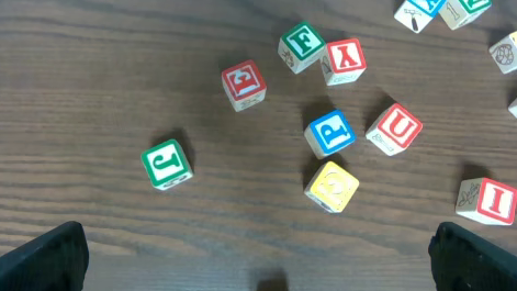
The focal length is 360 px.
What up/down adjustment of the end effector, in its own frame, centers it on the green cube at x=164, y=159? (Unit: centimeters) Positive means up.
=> -8.3
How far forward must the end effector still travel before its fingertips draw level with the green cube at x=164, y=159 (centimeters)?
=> 16.9
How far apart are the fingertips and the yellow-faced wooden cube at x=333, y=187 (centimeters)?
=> 19.9
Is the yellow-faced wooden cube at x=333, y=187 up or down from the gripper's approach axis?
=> down
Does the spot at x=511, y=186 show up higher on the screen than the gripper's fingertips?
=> yes
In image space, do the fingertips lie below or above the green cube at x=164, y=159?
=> below
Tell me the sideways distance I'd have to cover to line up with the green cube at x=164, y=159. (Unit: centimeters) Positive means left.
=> 7.3
